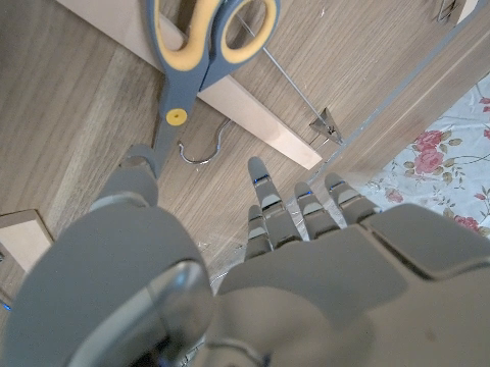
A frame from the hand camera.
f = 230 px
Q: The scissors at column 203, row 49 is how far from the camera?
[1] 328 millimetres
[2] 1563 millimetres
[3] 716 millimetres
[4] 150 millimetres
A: 4
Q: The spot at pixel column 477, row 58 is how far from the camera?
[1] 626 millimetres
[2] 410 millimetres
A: 2
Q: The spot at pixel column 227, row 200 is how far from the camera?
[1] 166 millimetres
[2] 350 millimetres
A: 2
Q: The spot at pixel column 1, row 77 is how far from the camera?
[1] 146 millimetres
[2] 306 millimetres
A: 1
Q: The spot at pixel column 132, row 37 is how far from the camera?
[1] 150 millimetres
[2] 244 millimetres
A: 1
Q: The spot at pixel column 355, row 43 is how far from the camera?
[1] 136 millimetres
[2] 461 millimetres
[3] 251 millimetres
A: 3
